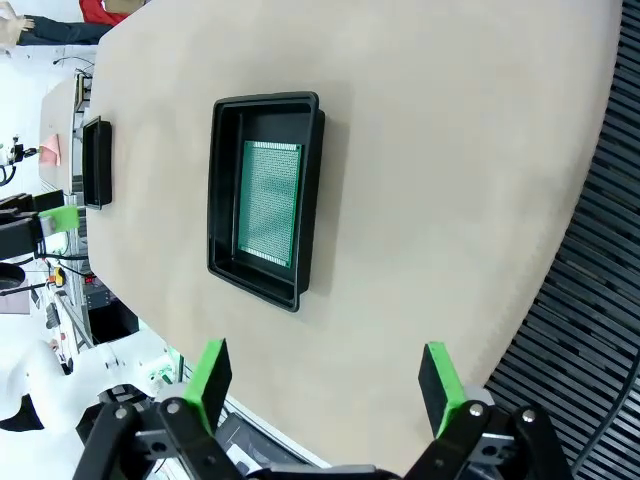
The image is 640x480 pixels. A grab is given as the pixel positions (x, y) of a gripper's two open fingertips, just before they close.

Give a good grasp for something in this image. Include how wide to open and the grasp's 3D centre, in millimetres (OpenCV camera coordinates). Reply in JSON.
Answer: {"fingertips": [[271, 259], [274, 309]], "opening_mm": 53, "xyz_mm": [-48, 37, 359]}

